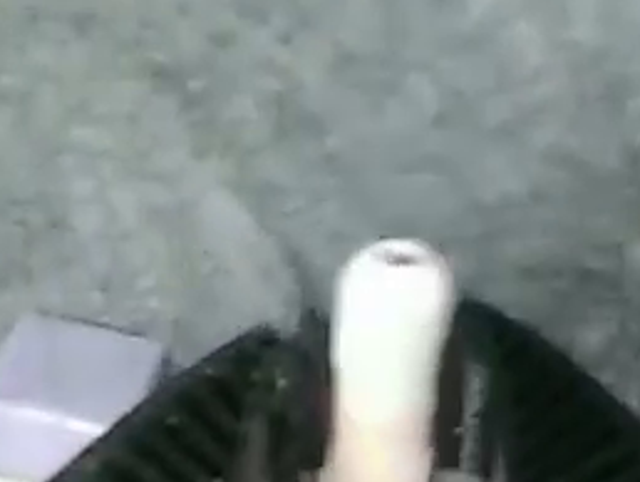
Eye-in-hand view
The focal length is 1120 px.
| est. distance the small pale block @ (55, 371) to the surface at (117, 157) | 2.4 centimetres. |
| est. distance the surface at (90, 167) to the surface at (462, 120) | 3.5 centimetres. |
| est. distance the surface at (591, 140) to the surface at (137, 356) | 5.2 centimetres. |
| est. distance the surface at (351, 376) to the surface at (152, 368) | 2.0 centimetres. |
